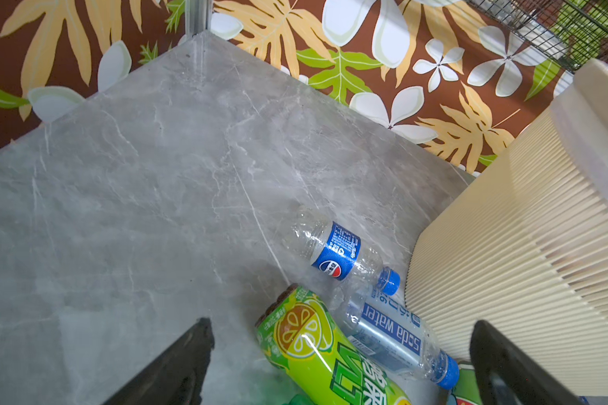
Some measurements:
Does the ribbed cream plastic bin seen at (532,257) lie left or right of the jaws?
A: left
B: right
B
Question for the scene: gripper goes 21 cm ahead in its facing direction — is the ribbed cream plastic bin still beyond it?
A: Yes
B: No
B
